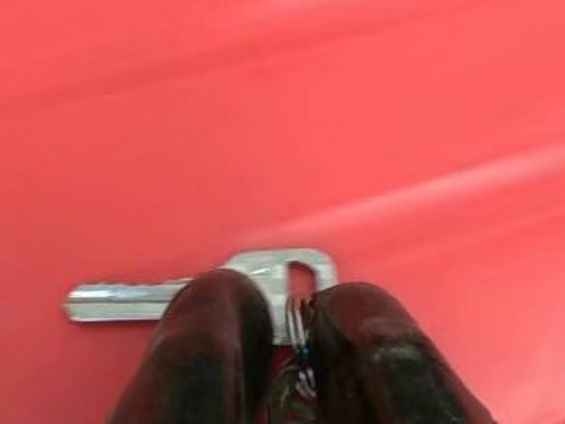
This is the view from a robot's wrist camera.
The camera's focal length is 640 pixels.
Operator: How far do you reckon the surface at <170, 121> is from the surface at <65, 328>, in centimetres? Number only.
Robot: 4.4
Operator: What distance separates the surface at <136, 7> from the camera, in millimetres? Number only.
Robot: 130
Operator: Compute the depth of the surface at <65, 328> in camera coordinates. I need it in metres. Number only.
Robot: 0.105
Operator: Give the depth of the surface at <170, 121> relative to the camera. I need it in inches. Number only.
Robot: 4.9
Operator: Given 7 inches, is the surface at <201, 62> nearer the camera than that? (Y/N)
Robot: Y
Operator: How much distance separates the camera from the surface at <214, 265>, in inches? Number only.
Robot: 4.3
